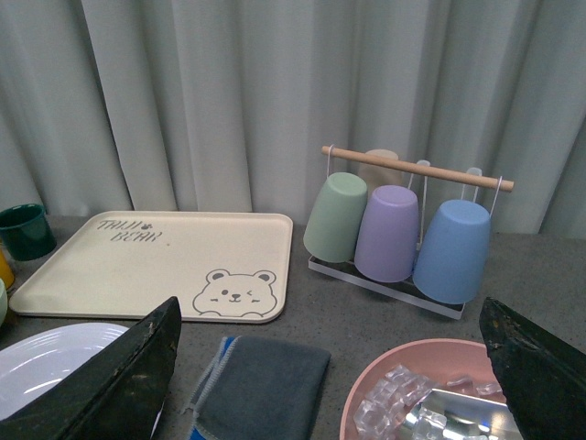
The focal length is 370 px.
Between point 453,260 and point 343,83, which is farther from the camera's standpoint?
point 343,83

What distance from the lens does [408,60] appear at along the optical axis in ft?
1.759

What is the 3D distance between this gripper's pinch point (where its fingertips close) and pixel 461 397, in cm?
25.4

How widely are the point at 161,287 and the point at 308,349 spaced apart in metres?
0.251

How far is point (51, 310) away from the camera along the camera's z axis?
50.1cm

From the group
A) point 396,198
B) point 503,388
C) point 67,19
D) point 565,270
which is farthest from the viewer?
point 565,270

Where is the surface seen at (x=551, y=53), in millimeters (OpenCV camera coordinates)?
(388, -257, 543)

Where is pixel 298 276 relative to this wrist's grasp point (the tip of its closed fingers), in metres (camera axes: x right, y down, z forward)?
(-0.001, 0.057, 0.462)

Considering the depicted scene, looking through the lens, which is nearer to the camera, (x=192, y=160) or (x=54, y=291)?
(x=54, y=291)

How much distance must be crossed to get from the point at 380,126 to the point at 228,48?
0.271 m

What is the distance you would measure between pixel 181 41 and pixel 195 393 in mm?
465

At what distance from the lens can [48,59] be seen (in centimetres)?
55.3

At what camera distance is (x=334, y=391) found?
0.392 meters

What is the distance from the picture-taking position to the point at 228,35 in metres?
0.531

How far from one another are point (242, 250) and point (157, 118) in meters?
0.268

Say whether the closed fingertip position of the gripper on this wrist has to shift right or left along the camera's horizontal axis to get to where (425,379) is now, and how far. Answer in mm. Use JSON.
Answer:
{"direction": "right", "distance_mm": 107}

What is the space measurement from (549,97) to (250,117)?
475 mm

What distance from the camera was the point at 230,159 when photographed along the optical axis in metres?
0.635

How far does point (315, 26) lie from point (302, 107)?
116 mm

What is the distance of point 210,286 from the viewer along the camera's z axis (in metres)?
0.538

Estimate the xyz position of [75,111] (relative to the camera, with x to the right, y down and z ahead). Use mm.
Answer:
(-361, -187, 599)

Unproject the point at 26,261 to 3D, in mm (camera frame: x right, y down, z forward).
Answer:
(-444, 62, 599)

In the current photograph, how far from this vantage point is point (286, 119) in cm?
59.3

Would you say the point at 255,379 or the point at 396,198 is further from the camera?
the point at 396,198

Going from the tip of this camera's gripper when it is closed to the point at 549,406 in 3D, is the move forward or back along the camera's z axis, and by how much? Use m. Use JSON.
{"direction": "back", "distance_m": 0.024}

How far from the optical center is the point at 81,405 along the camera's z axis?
6.2 centimetres

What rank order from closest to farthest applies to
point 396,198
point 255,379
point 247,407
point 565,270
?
point 247,407
point 255,379
point 396,198
point 565,270
